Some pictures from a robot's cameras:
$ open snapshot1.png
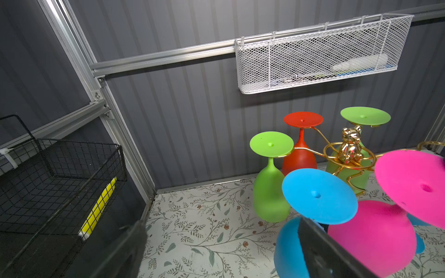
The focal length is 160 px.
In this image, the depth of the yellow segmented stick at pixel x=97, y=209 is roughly 25.7 centimeters.
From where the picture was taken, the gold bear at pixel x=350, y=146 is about 23.4 centimeters away.
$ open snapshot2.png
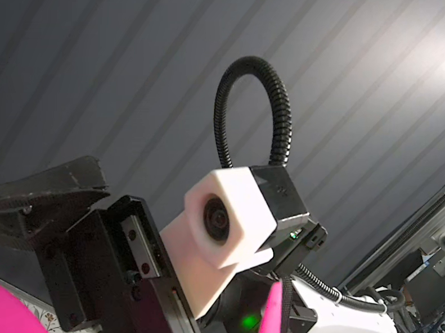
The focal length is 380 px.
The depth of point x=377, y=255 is 77.2 centimeters.
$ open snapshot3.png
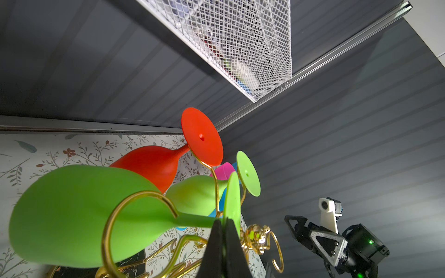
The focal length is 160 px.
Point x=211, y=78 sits 47.6 centimeters from the camera.
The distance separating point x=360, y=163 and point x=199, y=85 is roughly 71.4 centimeters.
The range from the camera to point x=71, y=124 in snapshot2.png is 62.6 centimeters.
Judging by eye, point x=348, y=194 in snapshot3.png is 66.8 centimeters from the camera.
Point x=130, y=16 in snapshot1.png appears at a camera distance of 41.5 centimeters.
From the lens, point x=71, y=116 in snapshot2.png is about 62.2 centimeters away.
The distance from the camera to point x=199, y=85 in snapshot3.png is 48.4 centimeters.
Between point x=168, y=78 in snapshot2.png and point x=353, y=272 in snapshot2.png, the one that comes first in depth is point x=168, y=78 in snapshot2.png.
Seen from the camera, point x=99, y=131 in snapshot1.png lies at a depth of 47.6 centimeters.
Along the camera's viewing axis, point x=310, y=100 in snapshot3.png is 72.8 centimeters out.
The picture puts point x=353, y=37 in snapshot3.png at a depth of 64.0 centimeters.
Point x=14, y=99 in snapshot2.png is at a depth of 60.6 centimeters.
